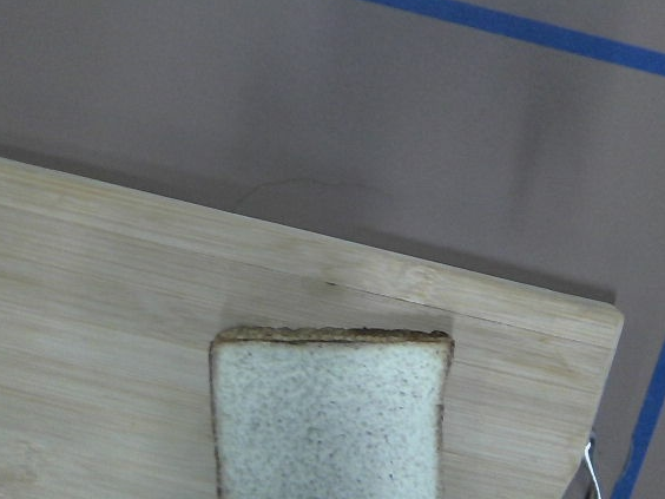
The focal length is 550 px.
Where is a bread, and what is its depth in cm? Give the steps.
Location: (327, 413)
Edge pixels: (214, 412), (441, 412)
Apparent span = 441 - 214 = 227 px
True span: about 10.3 cm
Distance from the camera = focal length * true span / apparent span = 550 * 10.3 / 227 = 25.0 cm
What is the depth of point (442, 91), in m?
0.256
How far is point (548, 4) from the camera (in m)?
0.250
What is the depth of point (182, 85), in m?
0.258
